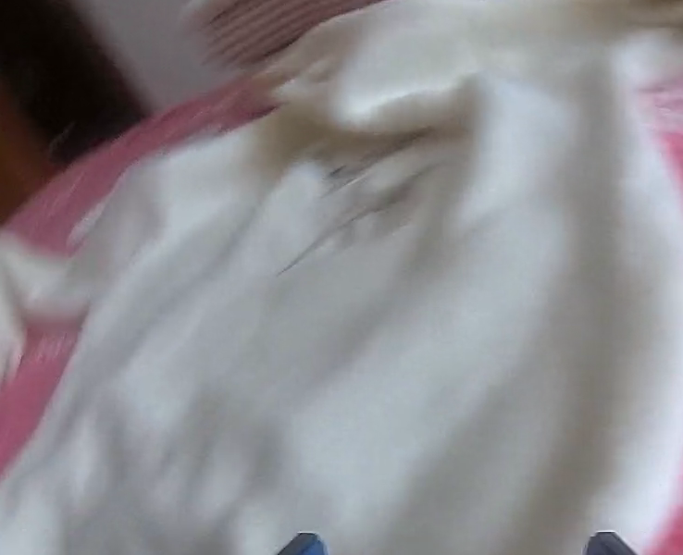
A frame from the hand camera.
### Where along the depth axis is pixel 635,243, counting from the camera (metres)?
0.26 metres

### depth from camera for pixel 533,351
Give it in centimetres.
26 centimetres

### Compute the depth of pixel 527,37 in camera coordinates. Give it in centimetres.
47 centimetres

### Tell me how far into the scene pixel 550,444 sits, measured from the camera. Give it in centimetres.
22 centimetres

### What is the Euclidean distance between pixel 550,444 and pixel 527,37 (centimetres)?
35 centimetres

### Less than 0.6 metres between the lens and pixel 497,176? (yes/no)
yes

